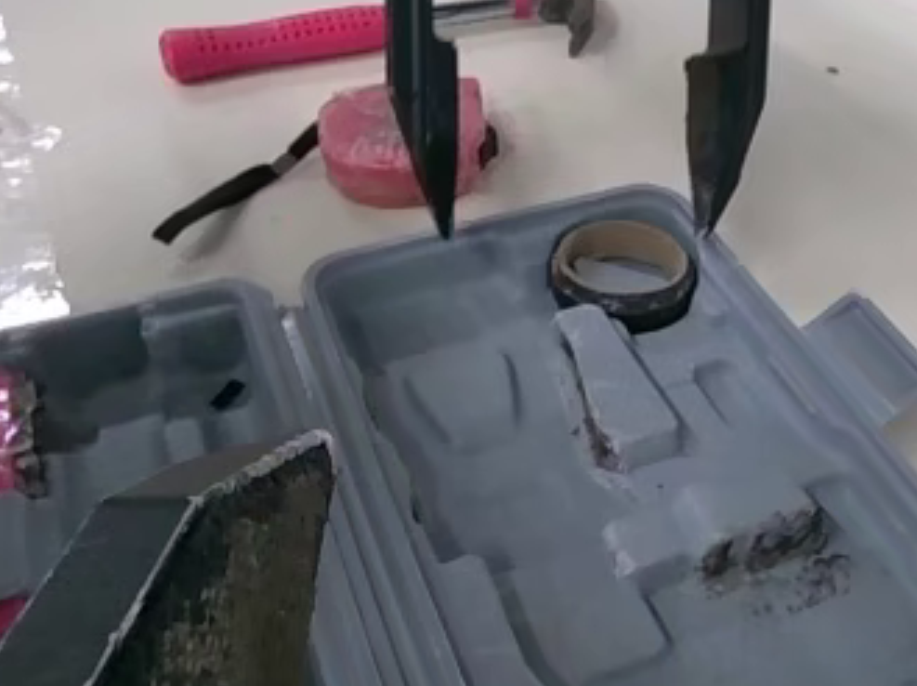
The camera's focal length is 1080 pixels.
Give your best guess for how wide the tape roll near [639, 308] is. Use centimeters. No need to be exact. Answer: I'd put it at 4 cm.
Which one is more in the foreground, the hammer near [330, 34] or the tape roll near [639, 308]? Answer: The tape roll, it seems.
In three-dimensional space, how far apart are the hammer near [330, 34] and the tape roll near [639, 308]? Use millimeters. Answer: That's roughly 213 mm.
